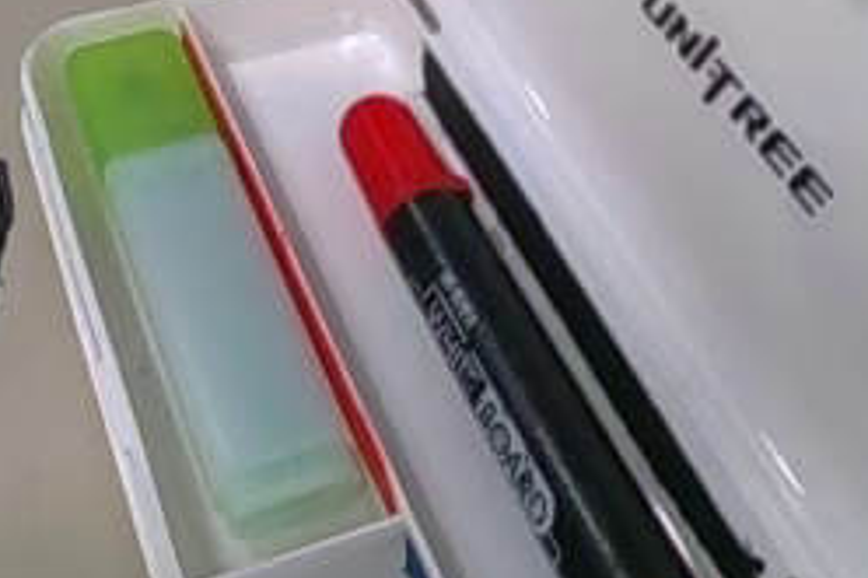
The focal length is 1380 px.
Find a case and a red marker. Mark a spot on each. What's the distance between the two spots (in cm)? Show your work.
Case: pixel (715, 50), depth ≈ 23.1 cm
Red marker: pixel (621, 572), depth ≈ 21.2 cm
Gap in the image plane ≈ 8.4 cm
Depth gap = 23.1 - 21.2 = 1.9 cm
Distance = sqrt(gap in the image plane^2 + depth gap^2) = sqrt(8.4^2 + 1.9^2) = 8.6 cm
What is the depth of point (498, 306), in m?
0.25
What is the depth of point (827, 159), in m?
0.21
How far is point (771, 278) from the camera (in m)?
0.23
